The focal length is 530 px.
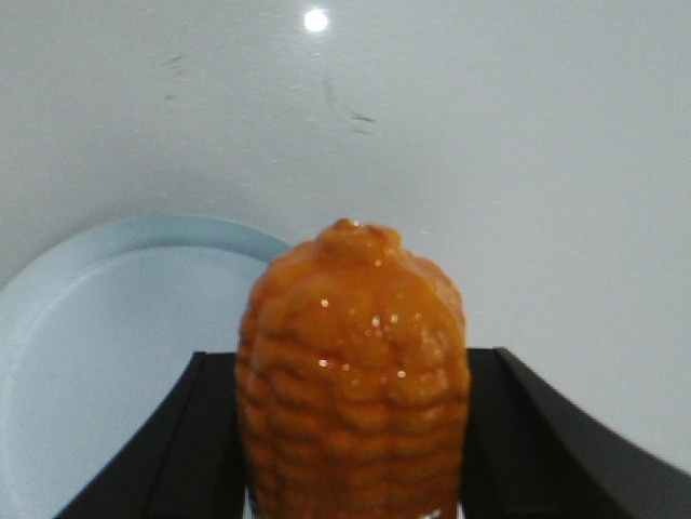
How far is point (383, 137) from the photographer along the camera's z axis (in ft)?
0.844

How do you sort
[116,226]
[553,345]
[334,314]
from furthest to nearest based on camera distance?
[553,345] > [116,226] > [334,314]

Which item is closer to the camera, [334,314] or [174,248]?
[334,314]

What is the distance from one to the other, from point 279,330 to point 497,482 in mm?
42

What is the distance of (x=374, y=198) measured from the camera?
25.4cm

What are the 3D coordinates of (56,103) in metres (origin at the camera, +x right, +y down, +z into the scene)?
(-0.129, -0.065, 0.242)

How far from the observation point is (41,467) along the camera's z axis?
0.227 meters

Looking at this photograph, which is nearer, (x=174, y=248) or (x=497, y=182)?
(x=174, y=248)

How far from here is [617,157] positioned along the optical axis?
0.271m

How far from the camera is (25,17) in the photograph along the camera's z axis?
0.244 meters

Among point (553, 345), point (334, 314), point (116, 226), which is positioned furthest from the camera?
point (553, 345)

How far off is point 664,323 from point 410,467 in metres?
0.231

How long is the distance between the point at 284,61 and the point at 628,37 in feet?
0.585

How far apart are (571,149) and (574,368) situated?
10.7cm

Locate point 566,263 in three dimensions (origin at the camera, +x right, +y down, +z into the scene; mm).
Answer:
(110, 8, 263)

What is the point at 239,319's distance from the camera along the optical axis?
239 millimetres

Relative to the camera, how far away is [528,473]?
8.4 cm

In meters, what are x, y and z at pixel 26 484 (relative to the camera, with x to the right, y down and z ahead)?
(-0.133, 0.100, 0.226)

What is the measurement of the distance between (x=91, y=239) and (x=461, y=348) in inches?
7.45

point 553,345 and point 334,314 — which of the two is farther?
point 553,345

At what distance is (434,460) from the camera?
9.1cm

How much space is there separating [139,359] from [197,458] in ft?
0.536

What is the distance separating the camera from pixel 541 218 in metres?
0.263
